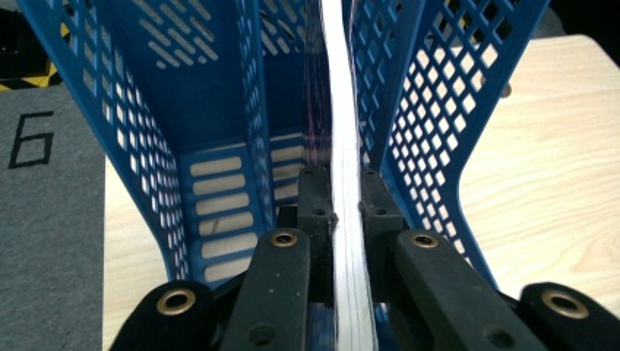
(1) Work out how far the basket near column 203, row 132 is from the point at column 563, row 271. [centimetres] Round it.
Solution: 44
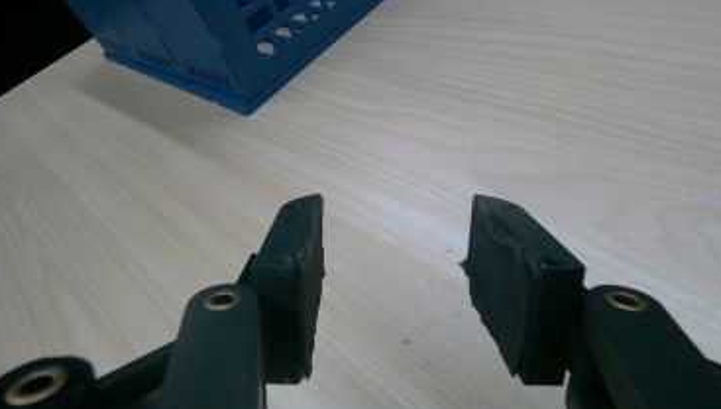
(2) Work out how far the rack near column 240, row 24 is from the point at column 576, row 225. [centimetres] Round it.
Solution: 23
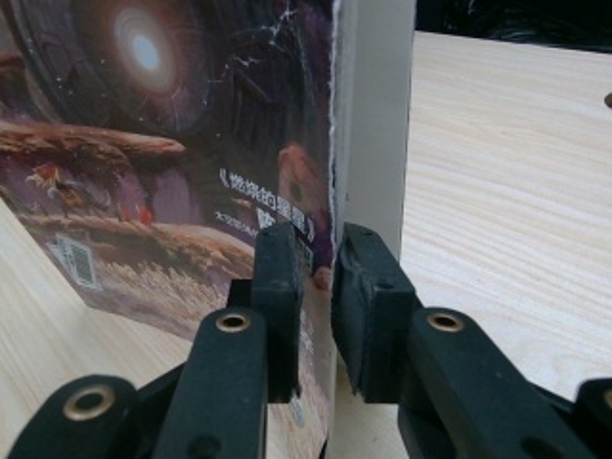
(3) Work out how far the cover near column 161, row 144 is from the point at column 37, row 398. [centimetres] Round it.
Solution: 17
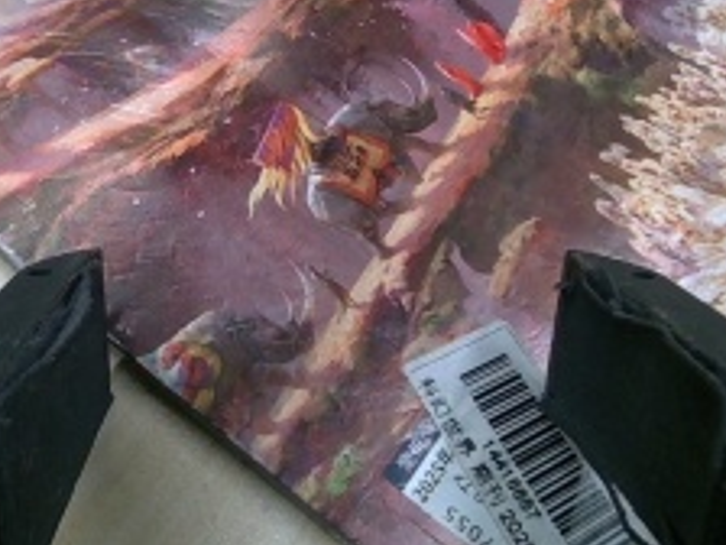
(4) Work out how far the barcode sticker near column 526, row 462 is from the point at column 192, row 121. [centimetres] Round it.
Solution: 8
